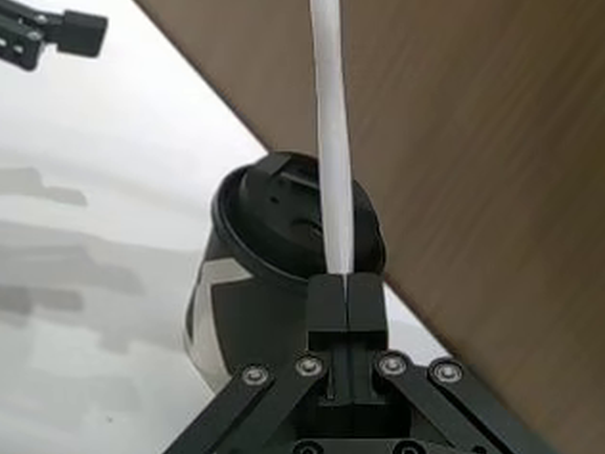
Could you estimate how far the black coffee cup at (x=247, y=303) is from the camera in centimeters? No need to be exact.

35 centimetres

